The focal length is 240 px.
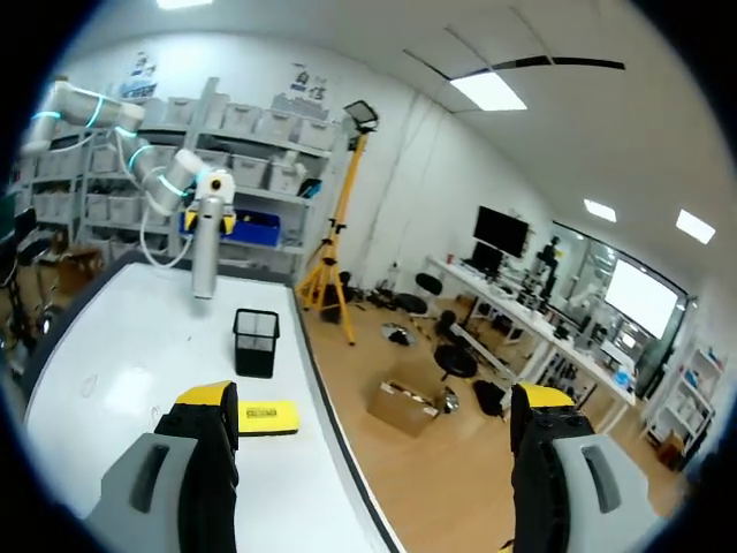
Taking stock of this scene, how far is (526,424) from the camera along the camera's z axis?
0.062 m

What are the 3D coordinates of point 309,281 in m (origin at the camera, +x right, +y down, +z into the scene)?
(-0.572, -0.002, 2.072)

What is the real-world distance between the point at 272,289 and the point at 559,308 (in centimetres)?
319.2

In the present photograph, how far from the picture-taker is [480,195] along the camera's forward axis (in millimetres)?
3284

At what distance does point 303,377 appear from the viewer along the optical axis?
0.417 m

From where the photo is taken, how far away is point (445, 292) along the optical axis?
12.279 feet

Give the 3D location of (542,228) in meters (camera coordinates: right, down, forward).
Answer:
(3.750, -1.186, 4.379)

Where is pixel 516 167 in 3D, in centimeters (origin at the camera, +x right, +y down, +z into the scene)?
(250.4, -201.8, 341.4)

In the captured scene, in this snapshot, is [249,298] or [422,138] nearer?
[249,298]

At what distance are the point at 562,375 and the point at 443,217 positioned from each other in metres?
2.503

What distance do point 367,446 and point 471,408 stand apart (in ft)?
2.979

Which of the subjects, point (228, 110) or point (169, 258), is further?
point (228, 110)

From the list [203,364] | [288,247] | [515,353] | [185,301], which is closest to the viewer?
[203,364]

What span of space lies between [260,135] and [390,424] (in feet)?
7.083

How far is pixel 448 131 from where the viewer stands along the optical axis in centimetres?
266.5

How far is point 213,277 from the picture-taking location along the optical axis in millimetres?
375

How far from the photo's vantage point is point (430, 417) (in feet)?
3.654

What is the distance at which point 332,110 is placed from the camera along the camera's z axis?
2.030 metres

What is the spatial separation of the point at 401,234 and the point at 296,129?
5.980ft

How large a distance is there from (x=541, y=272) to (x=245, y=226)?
3.528 metres

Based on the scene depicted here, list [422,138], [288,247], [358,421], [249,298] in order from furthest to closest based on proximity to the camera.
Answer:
[422,138], [288,247], [358,421], [249,298]

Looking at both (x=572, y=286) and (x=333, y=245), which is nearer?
(x=333, y=245)

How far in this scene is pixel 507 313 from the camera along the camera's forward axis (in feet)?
5.333
